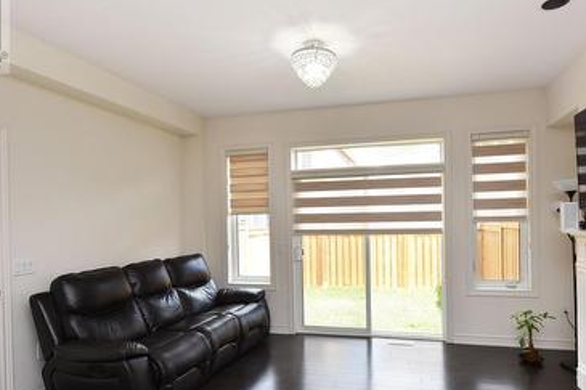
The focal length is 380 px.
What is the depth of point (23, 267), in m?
2.998
